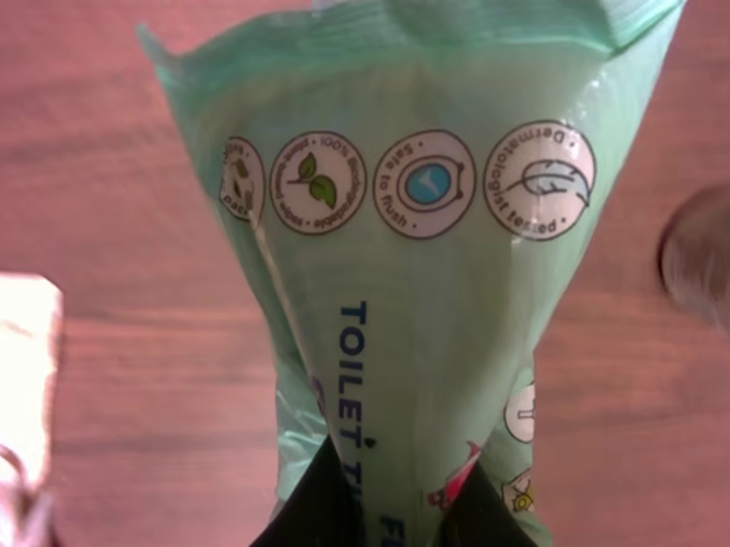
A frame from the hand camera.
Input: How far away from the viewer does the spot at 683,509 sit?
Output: 29.2 centimetres.
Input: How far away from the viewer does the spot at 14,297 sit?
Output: 24.6 centimetres.
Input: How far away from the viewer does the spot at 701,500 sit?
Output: 29.1 centimetres.
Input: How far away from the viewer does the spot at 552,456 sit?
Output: 28.0 centimetres.
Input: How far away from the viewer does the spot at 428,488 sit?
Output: 6.8 centimetres.
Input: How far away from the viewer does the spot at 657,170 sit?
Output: 23.2 centimetres.
